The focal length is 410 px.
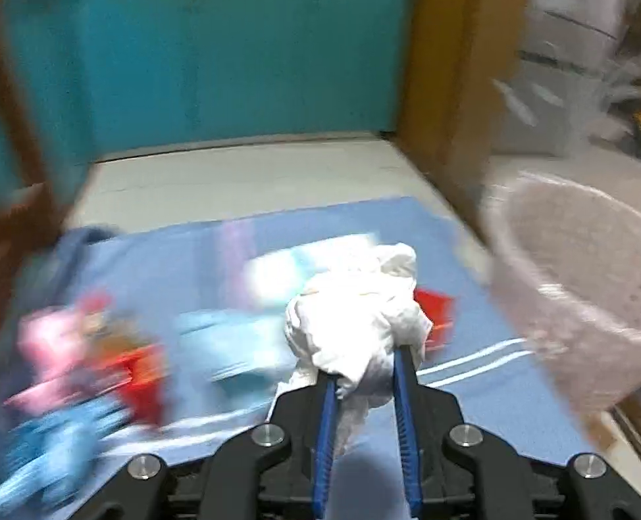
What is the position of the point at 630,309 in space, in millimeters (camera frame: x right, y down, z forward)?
(376, 61, 387)

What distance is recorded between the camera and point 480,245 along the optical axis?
114.7cm

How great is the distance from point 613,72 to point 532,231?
1.592 feet

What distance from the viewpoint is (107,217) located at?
119.4 cm

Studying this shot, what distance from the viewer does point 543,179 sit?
1.382 feet

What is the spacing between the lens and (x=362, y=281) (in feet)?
0.43

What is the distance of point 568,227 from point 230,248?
40.1 centimetres

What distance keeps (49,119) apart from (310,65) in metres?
0.97

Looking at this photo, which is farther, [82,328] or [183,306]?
[183,306]

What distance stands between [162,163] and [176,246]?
4.113 ft

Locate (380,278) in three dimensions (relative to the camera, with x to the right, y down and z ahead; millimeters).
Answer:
(20, 6, 133)

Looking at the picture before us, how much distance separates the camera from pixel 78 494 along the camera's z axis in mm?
192

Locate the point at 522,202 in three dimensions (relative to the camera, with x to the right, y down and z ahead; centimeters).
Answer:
(23.2, -6.7, 42.2)

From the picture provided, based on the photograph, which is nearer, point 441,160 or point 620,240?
point 620,240

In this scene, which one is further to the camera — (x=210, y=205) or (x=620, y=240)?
(x=210, y=205)

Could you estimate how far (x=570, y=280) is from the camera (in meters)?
0.46

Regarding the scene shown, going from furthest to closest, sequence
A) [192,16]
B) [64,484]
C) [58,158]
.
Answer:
1. [192,16]
2. [58,158]
3. [64,484]

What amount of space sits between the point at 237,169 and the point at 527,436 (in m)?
1.38

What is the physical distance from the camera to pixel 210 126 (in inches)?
59.92

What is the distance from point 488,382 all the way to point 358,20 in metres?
1.49

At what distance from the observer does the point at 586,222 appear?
1.390ft

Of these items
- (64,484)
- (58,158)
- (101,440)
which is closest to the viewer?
(64,484)

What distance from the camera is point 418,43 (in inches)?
54.55
